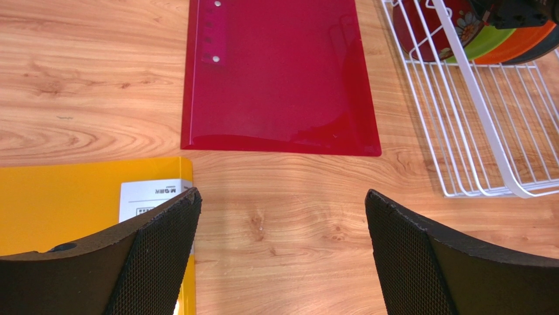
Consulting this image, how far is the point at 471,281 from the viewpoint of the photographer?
0.213 feet

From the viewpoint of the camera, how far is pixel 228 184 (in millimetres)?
303

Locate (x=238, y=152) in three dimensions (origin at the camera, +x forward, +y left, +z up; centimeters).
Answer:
(31.7, 5.0, 0.9)

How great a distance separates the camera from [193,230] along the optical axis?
0.137m

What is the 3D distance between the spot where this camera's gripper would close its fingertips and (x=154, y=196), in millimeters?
163

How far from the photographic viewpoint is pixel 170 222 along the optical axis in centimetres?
11.0

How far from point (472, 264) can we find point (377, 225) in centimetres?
6.4

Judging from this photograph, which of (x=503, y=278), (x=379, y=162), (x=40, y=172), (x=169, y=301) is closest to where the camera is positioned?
(x=503, y=278)

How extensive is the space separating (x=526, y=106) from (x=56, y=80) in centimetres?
67.1

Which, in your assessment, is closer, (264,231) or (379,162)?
(264,231)

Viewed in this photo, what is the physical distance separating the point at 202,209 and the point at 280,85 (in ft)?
0.582

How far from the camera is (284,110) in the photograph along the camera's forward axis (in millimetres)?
348

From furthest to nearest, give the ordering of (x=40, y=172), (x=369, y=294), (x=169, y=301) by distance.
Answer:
(x=369, y=294), (x=40, y=172), (x=169, y=301)

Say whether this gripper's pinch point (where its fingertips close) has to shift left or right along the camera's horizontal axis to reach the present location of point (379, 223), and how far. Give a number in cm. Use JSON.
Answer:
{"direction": "right", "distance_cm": 4.3}

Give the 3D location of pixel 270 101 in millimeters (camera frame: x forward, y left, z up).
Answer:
(346, 15, 71)

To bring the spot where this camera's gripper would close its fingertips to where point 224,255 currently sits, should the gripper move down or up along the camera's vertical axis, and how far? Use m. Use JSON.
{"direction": "down", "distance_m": 0.075}

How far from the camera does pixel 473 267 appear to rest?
0.211 ft

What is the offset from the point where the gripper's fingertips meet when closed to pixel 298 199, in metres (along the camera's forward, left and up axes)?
(0.169, -0.018, -0.025)

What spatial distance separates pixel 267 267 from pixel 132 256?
0.221m

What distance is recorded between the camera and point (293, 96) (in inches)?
14.08

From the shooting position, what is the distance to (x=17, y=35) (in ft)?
0.975

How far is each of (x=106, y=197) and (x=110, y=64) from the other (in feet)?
0.507

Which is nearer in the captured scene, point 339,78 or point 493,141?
point 493,141

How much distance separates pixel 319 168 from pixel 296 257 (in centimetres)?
10.5

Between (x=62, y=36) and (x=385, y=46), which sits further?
(x=385, y=46)

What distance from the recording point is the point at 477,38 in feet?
1.195

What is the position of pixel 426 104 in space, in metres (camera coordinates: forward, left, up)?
(0.415, -0.210, 0.081)
